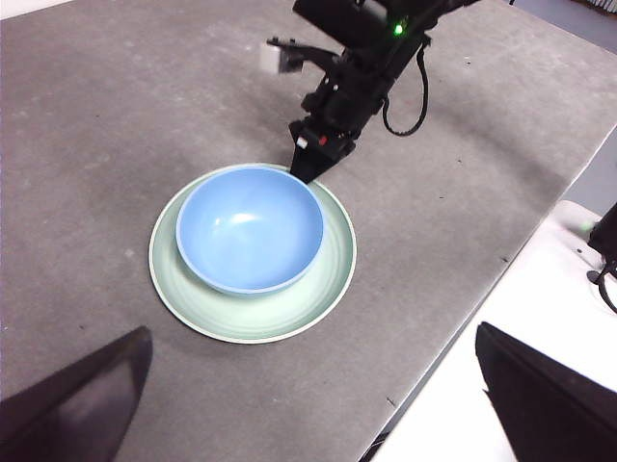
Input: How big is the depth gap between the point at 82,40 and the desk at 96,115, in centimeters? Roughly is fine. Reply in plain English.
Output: The depth gap between the desk at 96,115 and the farther point at 82,40 is 9 cm.
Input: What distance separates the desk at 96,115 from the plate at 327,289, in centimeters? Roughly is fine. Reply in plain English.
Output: Measured point to point, the desk at 96,115 and the plate at 327,289 are 38 cm apart.
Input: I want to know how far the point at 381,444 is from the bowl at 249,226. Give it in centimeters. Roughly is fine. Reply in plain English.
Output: The bowl at 249,226 lies at a distance from the point at 381,444 of about 25 cm.
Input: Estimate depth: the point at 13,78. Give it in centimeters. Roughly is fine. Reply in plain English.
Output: The distance between the lens and the point at 13,78 is 58 cm.
